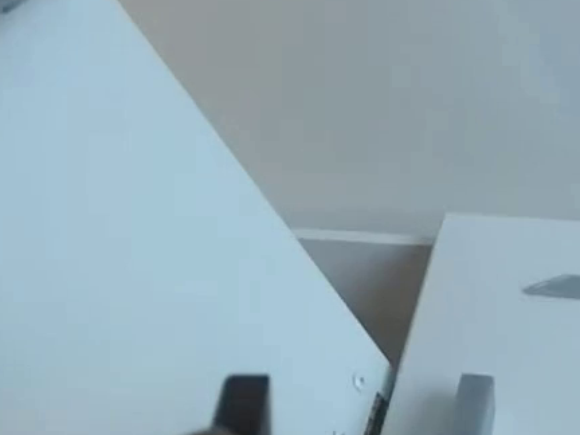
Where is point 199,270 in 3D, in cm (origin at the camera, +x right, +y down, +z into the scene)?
(-3.0, 1.8, 33.4)

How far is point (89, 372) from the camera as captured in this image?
0.916 ft

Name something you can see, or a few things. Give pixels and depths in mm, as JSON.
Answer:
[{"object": "round table", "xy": [561, 55], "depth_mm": 489}]

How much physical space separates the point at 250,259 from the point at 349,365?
60 mm

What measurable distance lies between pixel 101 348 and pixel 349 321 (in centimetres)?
13.3

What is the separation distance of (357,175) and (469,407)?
0.781ft

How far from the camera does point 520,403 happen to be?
0.366m

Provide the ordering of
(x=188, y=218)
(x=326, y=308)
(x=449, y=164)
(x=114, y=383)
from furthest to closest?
(x=449, y=164), (x=326, y=308), (x=188, y=218), (x=114, y=383)

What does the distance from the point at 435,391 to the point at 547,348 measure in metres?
0.052

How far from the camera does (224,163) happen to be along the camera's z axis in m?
0.372

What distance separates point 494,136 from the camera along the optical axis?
0.521 metres

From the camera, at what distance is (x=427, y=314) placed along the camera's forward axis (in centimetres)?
41.8

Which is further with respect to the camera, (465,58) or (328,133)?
(328,133)

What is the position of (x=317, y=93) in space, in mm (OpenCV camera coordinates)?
(15, -67, 539)

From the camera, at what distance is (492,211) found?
545mm

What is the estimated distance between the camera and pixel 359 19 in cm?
51.1

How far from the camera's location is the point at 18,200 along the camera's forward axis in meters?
0.286

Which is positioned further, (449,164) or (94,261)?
(449,164)
